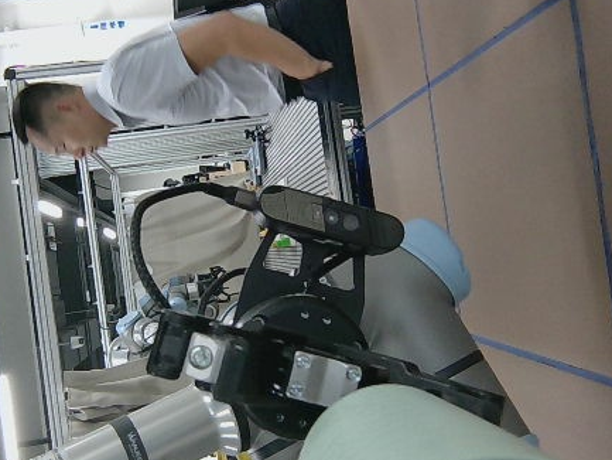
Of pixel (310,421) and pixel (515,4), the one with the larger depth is pixel (515,4).
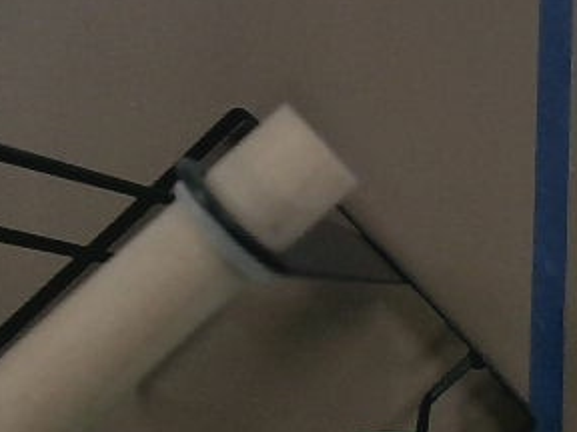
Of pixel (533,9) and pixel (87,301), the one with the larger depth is pixel (533,9).
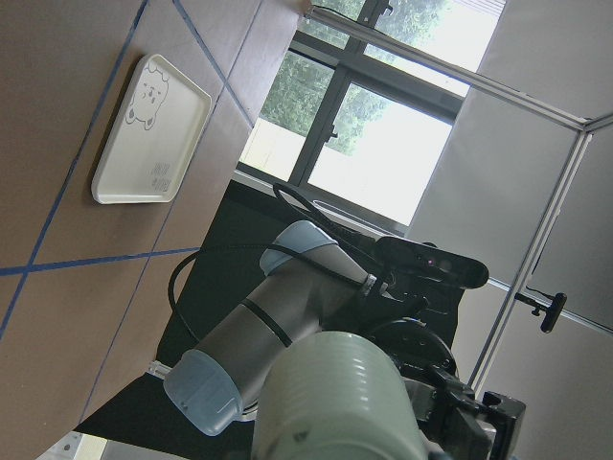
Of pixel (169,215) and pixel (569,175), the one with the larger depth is pixel (569,175).
